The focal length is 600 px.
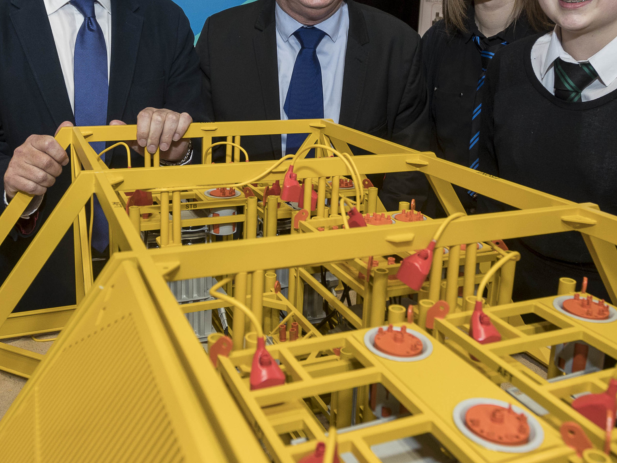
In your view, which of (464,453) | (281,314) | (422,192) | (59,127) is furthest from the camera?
(422,192)

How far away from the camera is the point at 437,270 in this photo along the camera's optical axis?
1261 mm

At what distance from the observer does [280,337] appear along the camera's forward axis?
1.39m

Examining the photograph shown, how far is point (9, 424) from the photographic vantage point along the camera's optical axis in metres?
1.04

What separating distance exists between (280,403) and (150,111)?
48.5 inches

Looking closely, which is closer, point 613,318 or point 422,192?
point 613,318

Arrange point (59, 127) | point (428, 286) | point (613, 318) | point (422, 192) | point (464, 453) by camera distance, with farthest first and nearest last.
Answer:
point (422, 192) > point (59, 127) > point (428, 286) > point (613, 318) > point (464, 453)

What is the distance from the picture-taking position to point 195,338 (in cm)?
68

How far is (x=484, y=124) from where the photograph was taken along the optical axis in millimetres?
2039

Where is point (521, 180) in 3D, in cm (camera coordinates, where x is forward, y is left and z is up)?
(184, -62, 16)

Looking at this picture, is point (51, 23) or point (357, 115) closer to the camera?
point (51, 23)

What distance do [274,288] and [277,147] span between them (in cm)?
113

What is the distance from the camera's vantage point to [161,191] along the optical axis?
5.55 feet

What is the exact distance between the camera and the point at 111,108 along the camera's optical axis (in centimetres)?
220

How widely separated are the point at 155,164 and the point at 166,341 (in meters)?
1.44

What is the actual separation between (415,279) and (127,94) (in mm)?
1567

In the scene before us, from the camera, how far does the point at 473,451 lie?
756 mm

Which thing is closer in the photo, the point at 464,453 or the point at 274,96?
the point at 464,453

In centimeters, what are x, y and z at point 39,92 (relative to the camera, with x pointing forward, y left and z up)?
(208, 98, 51)

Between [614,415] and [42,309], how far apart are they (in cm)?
180

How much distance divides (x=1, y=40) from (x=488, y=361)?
193cm

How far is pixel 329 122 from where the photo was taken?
2162 millimetres

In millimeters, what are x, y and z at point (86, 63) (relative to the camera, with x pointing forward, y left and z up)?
(2139, 834, 630)
